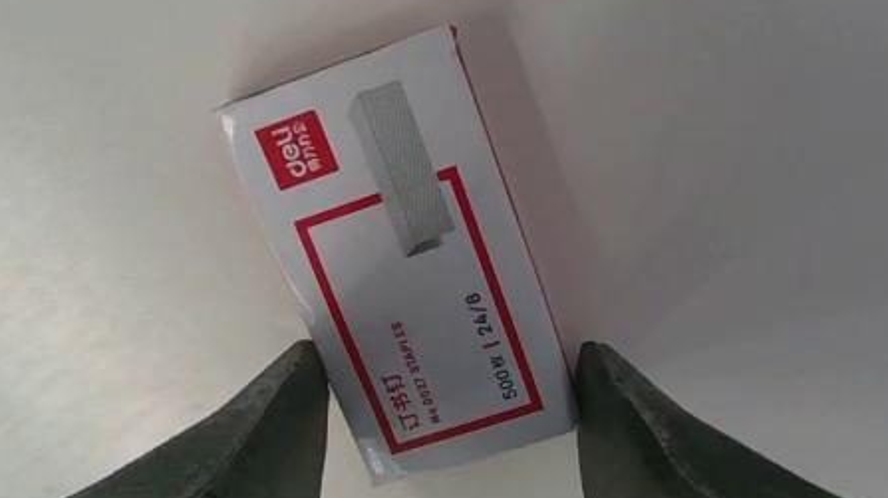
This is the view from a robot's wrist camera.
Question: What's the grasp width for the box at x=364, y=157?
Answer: Around 1.4 in, I'd say.

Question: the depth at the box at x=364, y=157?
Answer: Maybe 5.1 in.

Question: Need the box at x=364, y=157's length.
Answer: Probably 2.7 in.

